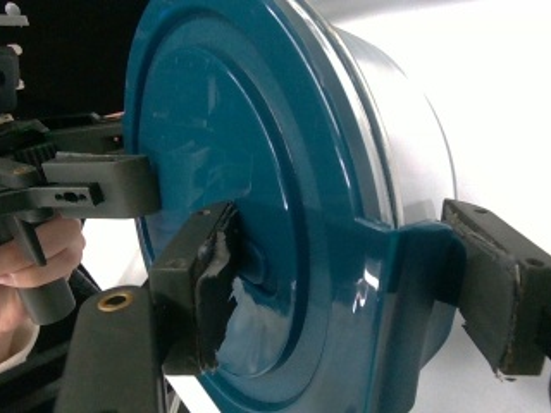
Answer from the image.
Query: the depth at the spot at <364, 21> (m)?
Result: I'd estimate 0.208 m.
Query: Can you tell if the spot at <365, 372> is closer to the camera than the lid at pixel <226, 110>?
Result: Yep
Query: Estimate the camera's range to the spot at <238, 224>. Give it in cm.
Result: About 9.9 cm.
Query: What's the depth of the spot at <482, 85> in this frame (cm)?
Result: Roughly 15.0 cm from the viewpoint.
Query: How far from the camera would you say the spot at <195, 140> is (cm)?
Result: Estimated at 12.2 cm.
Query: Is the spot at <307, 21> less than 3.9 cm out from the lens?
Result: Nope
